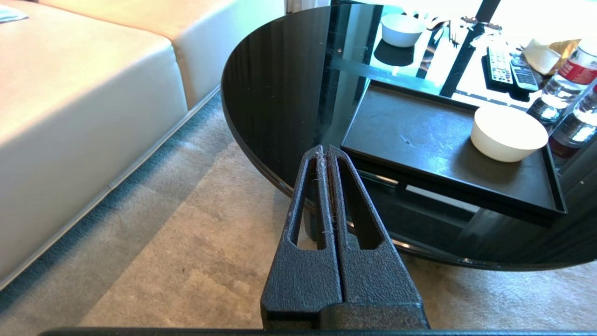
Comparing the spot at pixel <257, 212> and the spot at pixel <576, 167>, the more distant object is the spot at pixel <257, 212>.
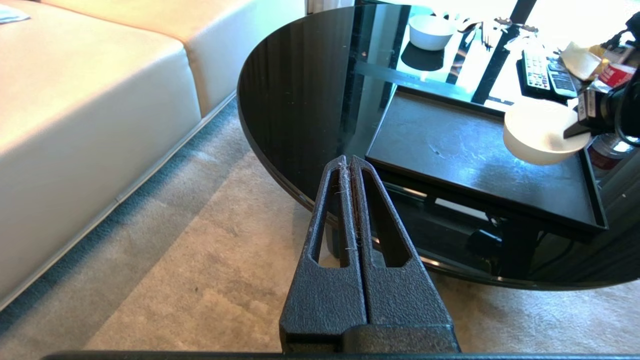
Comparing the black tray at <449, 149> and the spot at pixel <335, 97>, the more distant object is the spot at pixel <335, 97>.
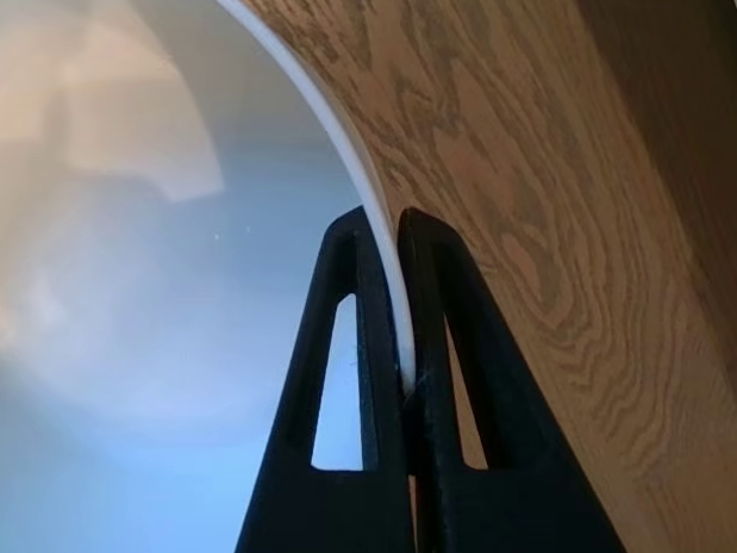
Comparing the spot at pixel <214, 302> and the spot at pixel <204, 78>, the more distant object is the spot at pixel <214, 302>.
